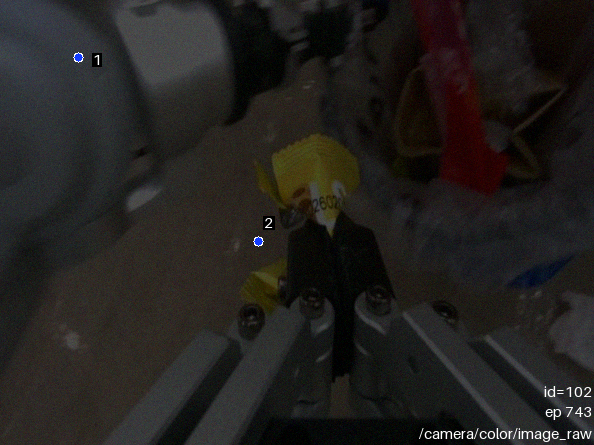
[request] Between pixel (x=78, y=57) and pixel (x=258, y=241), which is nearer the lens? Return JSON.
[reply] {"answer": "pixel (x=78, y=57)"}
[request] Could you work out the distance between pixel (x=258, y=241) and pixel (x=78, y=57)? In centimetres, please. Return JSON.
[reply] {"answer_cm": 55.8}
